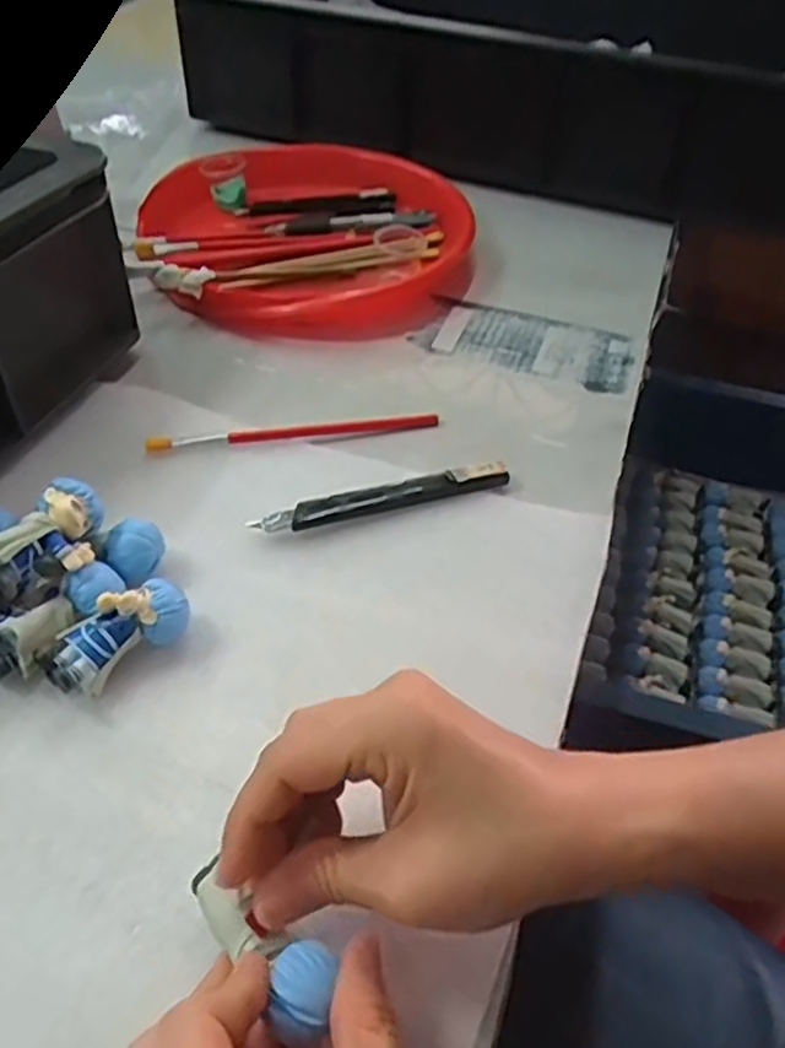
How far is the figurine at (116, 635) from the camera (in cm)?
33.7
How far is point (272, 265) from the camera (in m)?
0.60
